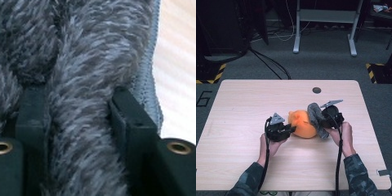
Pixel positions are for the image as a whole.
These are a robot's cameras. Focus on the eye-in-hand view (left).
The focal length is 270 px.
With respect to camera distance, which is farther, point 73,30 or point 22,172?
point 73,30

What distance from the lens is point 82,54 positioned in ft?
0.317

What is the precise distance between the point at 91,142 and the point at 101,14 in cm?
4.8

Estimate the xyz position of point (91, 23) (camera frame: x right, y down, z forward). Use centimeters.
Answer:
(-0.3, -2.8, 10.1)

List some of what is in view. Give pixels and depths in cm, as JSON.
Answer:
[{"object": "grey fuzzy cloth", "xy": [37, 30], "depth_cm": 10.5}]

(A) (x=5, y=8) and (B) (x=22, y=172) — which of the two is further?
(A) (x=5, y=8)

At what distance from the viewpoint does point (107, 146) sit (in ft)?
0.274

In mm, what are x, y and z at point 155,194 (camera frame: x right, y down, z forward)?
(14, 24, 74)

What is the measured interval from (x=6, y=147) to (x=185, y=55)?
0.212 m

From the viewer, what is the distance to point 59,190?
79 millimetres

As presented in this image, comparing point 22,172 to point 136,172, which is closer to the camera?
point 22,172

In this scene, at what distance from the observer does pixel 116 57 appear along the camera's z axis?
0.096 m

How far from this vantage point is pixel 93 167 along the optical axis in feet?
0.259

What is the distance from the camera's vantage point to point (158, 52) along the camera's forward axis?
0.815 ft

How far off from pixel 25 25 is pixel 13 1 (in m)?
0.010

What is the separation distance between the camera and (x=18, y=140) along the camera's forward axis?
0.075m

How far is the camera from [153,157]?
2.92 inches
